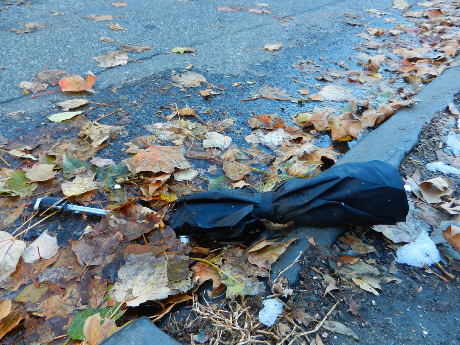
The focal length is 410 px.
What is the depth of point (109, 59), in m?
1.034
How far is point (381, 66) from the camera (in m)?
1.105
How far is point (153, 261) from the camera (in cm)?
54.6
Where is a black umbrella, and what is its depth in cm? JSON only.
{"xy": [300, 203], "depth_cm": 56.1}
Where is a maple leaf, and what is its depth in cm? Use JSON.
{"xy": [142, 280], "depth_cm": 52.5}
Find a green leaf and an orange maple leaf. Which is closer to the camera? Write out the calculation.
Green leaf: at (82, 319), depth: about 49.7 cm
Orange maple leaf: at (78, 82), depth: about 89.8 cm
Comparison: 49.7 < 89.8
Answer: green leaf
